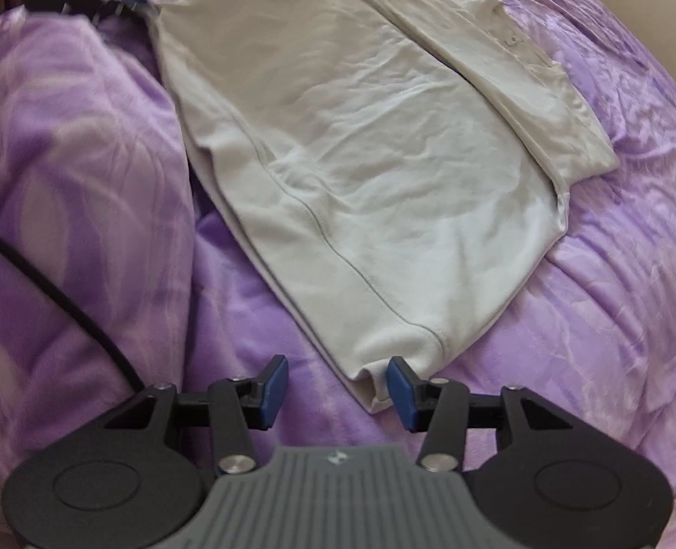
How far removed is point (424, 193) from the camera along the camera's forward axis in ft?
0.969

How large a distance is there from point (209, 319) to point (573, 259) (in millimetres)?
314

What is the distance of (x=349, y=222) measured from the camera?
0.262 metres

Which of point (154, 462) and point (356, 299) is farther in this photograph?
point (356, 299)

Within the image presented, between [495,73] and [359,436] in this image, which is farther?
[495,73]

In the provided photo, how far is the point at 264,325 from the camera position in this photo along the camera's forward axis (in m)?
0.186

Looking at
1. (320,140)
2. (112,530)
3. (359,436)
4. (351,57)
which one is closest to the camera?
(112,530)

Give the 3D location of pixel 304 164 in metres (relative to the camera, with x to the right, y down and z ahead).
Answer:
(-0.027, -0.089, 0.272)

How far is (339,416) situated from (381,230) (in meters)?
0.156

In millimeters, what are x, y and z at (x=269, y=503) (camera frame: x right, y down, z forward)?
(-11, 36, 45)

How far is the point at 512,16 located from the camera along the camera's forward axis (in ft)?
1.478

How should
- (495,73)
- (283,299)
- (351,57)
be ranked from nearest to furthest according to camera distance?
1. (283,299)
2. (351,57)
3. (495,73)

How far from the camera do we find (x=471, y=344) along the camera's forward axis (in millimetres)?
207

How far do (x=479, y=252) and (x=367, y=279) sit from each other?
0.339 ft

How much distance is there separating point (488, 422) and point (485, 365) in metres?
0.129

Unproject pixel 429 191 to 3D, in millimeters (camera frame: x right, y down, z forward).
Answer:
(82, -75, 297)

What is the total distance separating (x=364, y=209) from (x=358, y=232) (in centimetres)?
3.1

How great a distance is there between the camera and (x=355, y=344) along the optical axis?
182mm

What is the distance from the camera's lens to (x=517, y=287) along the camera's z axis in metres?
0.235

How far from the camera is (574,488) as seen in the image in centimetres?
4.1

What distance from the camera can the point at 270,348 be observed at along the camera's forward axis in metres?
0.177

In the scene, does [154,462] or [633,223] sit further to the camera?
[633,223]

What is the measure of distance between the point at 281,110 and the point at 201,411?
0.306 meters
